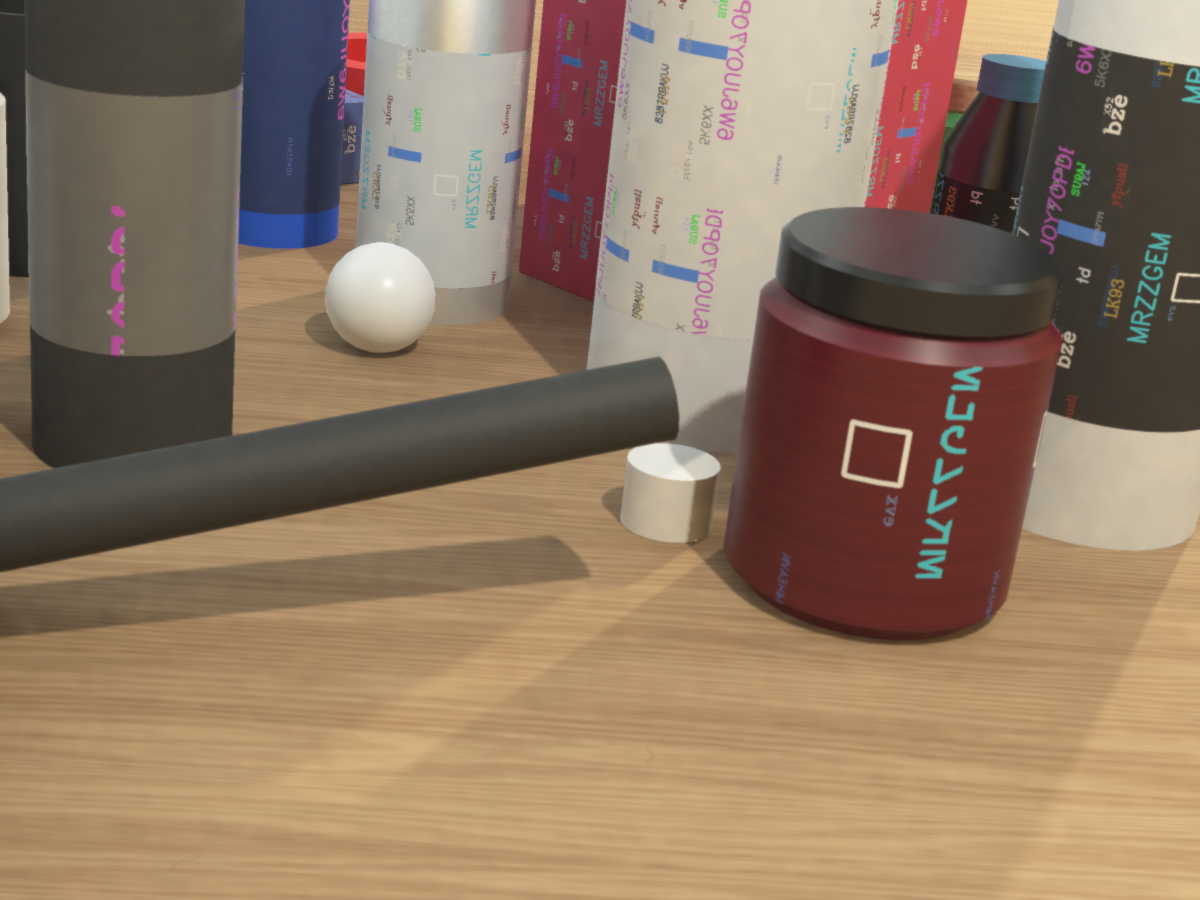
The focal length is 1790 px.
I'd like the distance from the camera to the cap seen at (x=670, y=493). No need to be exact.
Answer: 52 cm or so.
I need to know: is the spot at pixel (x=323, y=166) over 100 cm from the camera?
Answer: no
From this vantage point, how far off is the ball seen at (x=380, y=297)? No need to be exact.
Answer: I'd estimate 63 cm.
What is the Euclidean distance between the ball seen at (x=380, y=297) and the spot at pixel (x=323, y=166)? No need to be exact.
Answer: approx 15 cm
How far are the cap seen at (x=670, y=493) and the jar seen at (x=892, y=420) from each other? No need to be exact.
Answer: It comes to 9 cm.
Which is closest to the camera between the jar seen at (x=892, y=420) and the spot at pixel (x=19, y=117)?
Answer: The closer one is the jar seen at (x=892, y=420).
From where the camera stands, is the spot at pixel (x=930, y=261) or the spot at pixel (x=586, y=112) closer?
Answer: The closer one is the spot at pixel (x=930, y=261).
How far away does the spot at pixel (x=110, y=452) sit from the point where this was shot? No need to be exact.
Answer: Its depth is about 52 cm.
